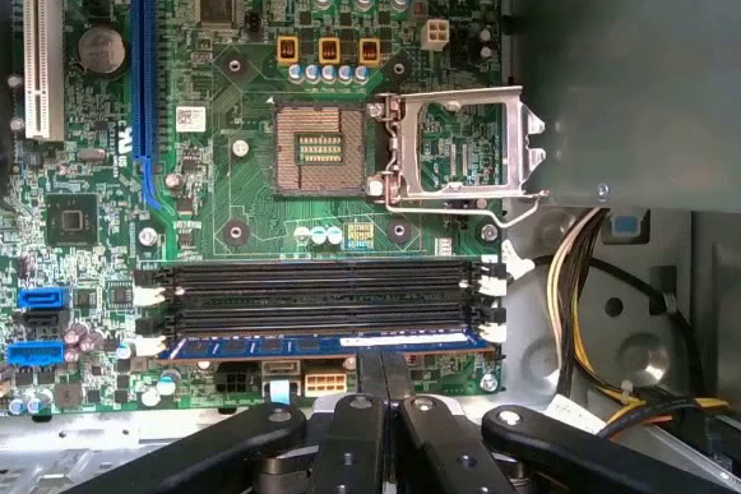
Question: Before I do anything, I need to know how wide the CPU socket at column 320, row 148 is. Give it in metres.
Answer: 0.040

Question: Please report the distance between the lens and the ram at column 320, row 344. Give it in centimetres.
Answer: 21.1

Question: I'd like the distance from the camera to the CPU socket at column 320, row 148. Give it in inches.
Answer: 9.0

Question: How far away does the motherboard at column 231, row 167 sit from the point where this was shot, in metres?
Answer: 0.227

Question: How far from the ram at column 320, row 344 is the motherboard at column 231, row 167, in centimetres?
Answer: 8.7

